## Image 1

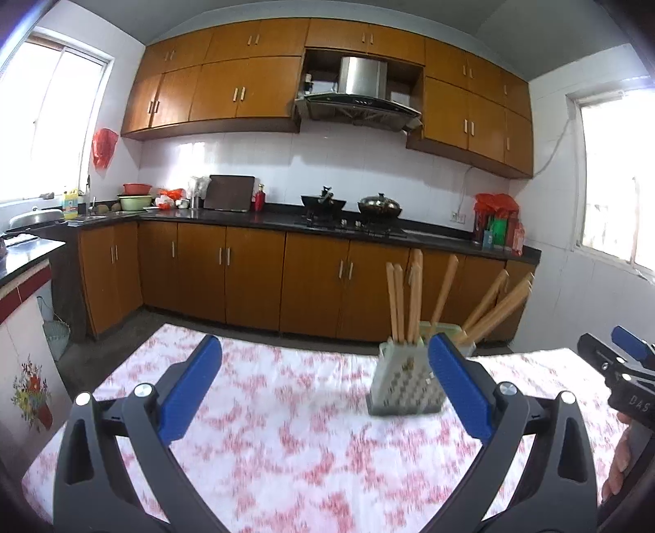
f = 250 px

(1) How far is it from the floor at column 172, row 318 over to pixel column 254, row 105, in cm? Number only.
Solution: 168
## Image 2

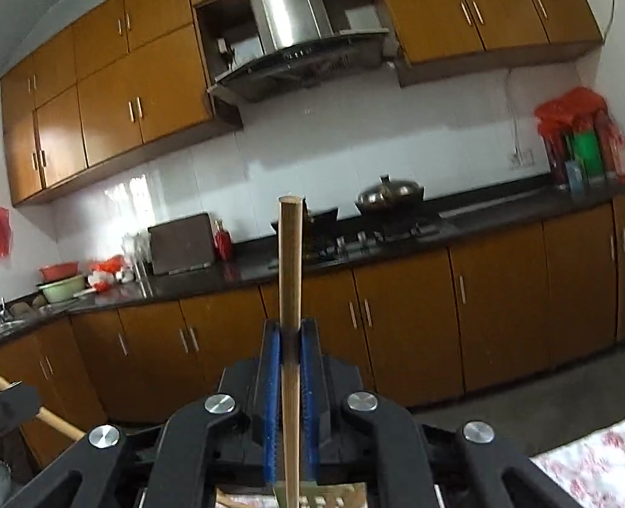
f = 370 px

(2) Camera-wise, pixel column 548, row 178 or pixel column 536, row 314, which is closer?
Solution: pixel column 536, row 314
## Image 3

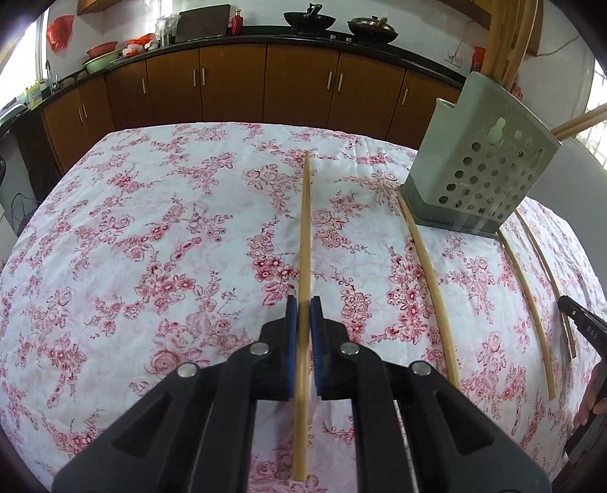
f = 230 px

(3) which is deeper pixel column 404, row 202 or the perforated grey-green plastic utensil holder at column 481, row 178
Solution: pixel column 404, row 202
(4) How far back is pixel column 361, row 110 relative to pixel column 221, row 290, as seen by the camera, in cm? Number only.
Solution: 102
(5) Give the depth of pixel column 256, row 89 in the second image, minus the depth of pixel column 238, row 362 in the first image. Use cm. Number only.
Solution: 129
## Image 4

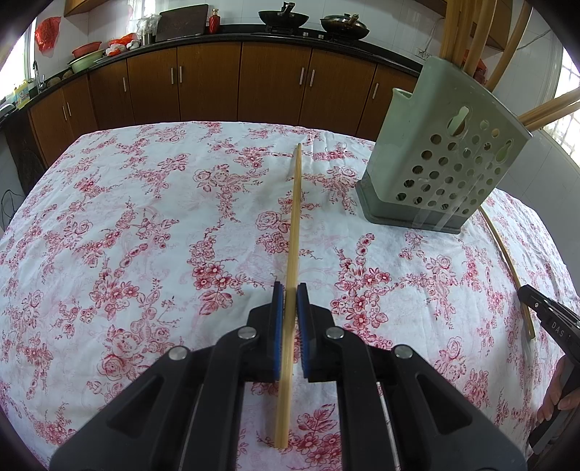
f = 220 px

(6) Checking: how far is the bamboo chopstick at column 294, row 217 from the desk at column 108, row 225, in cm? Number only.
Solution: 16
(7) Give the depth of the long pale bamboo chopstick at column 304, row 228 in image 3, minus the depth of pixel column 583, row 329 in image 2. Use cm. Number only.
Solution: -116
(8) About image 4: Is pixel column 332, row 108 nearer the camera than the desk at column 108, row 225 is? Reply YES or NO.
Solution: NO
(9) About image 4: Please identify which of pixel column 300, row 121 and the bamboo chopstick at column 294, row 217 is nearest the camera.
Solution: bamboo chopstick at column 294, row 217
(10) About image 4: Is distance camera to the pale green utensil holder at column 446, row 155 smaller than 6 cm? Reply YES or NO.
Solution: NO
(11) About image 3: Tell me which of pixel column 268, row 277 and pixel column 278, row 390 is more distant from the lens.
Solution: pixel column 268, row 277
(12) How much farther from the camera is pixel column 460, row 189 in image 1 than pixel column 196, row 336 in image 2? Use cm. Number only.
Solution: 34
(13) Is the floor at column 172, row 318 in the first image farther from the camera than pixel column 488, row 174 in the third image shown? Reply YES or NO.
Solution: YES
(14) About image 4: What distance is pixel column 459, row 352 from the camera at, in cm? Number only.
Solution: 11
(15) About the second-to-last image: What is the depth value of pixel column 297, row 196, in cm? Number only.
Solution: 19
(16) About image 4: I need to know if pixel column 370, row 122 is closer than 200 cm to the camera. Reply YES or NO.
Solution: YES
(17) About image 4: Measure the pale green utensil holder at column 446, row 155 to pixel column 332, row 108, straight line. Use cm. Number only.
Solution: 127
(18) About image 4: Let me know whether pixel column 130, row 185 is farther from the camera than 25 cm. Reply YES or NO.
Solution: NO
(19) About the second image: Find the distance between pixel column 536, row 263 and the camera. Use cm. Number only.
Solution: 132
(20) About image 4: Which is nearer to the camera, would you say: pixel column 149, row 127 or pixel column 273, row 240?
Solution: pixel column 273, row 240
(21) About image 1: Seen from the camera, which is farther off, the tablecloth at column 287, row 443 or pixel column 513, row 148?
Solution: pixel column 513, row 148
